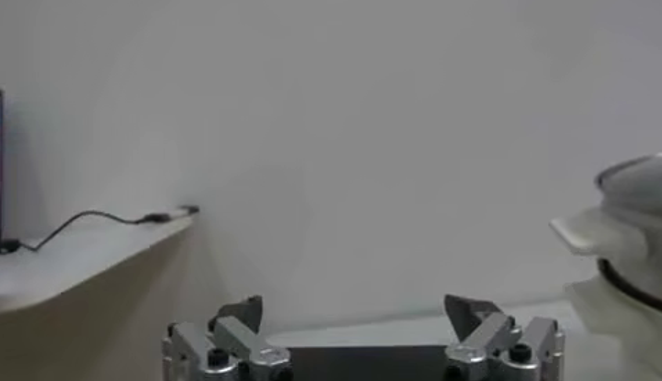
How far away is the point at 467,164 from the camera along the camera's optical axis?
0.655 metres

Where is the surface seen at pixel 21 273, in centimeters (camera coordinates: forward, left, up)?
(48.2, 33.2, -8.9)

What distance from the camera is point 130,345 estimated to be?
31.08 inches

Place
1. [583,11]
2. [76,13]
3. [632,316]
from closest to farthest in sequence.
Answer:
[632,316] → [583,11] → [76,13]

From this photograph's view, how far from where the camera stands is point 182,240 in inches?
29.15

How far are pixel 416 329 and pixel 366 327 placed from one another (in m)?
0.075

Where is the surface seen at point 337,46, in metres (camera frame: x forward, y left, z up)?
(0.656, -0.009, 0.206)

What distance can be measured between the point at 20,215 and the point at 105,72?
29.9 cm

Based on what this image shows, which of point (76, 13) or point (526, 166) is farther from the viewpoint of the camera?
point (76, 13)

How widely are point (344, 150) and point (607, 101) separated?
0.366 meters

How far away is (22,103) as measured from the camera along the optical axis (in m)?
0.746

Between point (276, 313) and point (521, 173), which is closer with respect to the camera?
point (521, 173)

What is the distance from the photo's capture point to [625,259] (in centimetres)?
31.4

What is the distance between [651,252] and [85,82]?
769 millimetres

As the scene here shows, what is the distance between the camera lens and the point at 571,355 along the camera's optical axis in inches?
20.46

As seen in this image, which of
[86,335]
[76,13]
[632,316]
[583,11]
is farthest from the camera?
[86,335]

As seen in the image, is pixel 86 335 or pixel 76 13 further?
pixel 86 335

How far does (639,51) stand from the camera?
59.7 cm

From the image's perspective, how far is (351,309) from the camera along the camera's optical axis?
716mm

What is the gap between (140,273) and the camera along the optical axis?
0.762 meters

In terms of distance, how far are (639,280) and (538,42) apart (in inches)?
15.93

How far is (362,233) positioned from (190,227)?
0.278m

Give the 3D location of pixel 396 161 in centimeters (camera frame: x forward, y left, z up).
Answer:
(66.9, -9.6, 4.2)
